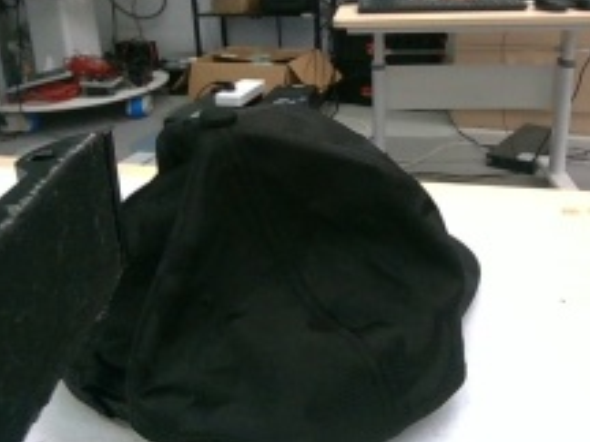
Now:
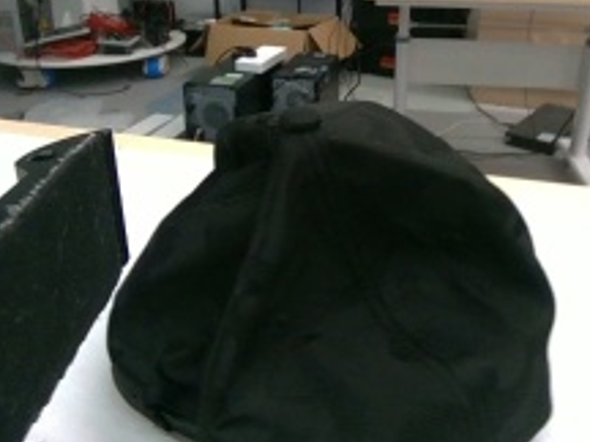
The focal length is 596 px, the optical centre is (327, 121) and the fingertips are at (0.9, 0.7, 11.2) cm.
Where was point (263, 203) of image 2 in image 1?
[184, 192]
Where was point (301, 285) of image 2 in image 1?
[224, 267]
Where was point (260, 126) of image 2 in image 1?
[186, 126]
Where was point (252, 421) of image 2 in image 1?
[173, 389]
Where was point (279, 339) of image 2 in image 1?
[204, 318]
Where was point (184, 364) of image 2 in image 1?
[122, 350]
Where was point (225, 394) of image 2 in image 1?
[150, 367]
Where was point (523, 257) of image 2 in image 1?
[432, 235]
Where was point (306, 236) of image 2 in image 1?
[226, 222]
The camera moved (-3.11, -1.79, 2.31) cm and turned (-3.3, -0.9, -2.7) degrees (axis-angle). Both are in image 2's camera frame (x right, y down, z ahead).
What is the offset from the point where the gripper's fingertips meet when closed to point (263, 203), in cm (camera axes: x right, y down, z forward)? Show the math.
Same point in image 1: (184, 192)
Lens distortion: small
Corrected for the turn = (184, 192) rotated by (3.3, 0.9, 2.7) degrees = (192, 151)
Shift in x = 192 - 263 = -71 px
Pixels from centre = 192 - 327 = -135 px
Depth = (focal length × move right - pixels from centre × move ahead) / shift = (596 × (-3.11) - (-135) × 2.31) / (-71) = (-1853.56 - (-311.85)) / (-71) = -1541.71 / (-71) = 21.7 cm
Right of the camera = (x - centre x) × depth / focal length = (263 - 327) × 21.7 / 596 = -2.3 cm
Down from the camera = (y - centre y) × depth / focal length = (203 - 121) × 21.7 / 596 = 3.0 cm
From the fingertips = (right, down, depth) - fingertips = (-2.3, 3.0, 21.7) - (0.9, 0.7, 11.2) = (-3.2, 2.3, 10.5) cm
Would closing now pinch that exact spot? no
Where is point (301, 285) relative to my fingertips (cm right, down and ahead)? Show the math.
Same point in image 1: (224, 267)
Lens distortion: small
Corrected for the turn = (224, 267) rotated by (3.3, 0.9, 2.7) degrees = (229, 226)
Shift in x = 229 - 301 = -72 px
Pixels from centre = 229 - 327 = -98 px
Depth = (focal length × move right - pixels from centre × move ahead) / shift = (596 × (-3.11) - (-98) × 2.31) / (-72) = (-1853.56 - (-226.38)) / (-72) = -1627.18 / (-72) = 22.6 cm
Right of the camera = (x - centre x) × depth / focal length = (301 - 327) × 22.6 / 596 = -1.0 cm
Down from the camera = (y - centre y) × depth / focal length = (285 - 121) × 22.6 / 596 = 6.2 cm
From the fingertips = (right, down, depth) - fingertips = (-1.0, 6.2, 22.6) - (0.9, 0.7, 11.2) = (-1.9, 5.5, 11.4) cm
Would closing now pinch that exact spot? no
